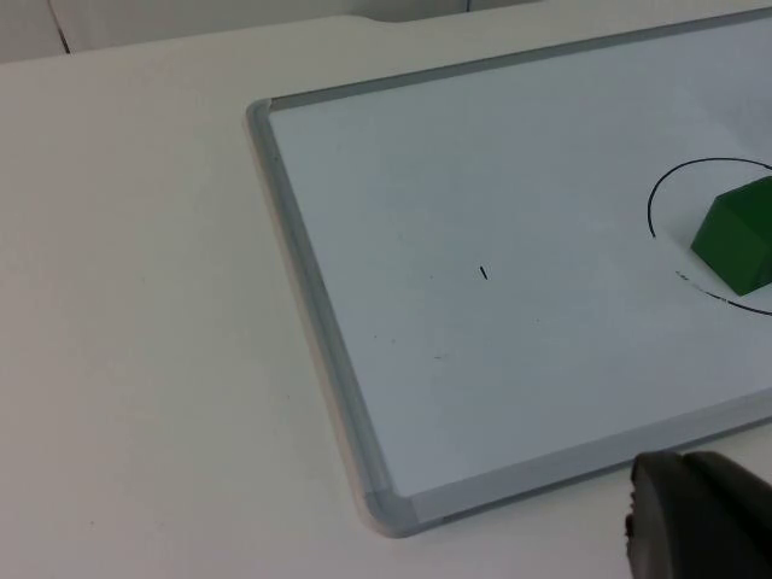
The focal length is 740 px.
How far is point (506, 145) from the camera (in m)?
0.593
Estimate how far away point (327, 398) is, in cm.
44.5
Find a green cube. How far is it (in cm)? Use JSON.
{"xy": [738, 235], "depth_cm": 47.6}
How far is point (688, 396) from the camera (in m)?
0.444
